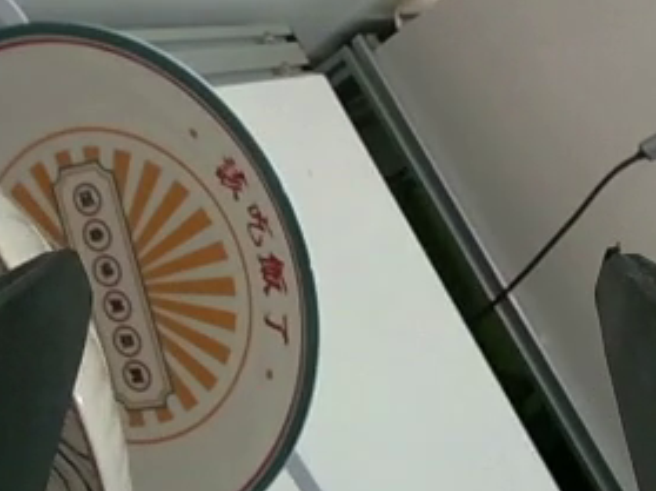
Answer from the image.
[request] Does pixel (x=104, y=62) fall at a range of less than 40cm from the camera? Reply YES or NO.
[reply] YES.
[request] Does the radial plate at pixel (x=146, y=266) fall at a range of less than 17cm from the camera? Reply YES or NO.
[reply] NO.
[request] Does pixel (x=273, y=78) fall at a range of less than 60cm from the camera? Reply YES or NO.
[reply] NO.
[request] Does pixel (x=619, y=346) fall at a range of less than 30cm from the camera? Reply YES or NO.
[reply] YES.
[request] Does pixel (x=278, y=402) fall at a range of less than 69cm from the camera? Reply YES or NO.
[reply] YES.
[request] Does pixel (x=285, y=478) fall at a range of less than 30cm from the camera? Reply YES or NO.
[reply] NO.
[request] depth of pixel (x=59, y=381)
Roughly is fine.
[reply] Roughly 14cm.
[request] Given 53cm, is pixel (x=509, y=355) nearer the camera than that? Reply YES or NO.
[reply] NO.
